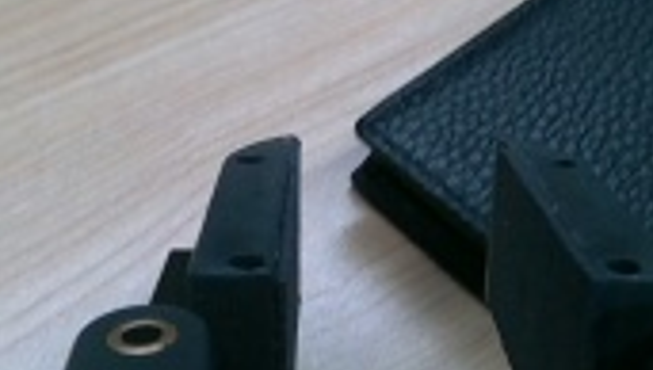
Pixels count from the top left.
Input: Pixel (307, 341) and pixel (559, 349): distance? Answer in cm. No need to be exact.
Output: Somewhere around 6 centimeters.
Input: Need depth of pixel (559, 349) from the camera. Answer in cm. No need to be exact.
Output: Its depth is about 8 centimeters.
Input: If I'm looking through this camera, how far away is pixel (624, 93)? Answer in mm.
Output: Close to 153 millimeters.
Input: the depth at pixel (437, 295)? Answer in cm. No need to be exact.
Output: I'd estimate 14 centimeters.
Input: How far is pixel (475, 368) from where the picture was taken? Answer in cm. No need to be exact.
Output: Pixel (475, 368) sits about 13 centimeters away.
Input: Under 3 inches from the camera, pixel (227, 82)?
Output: no
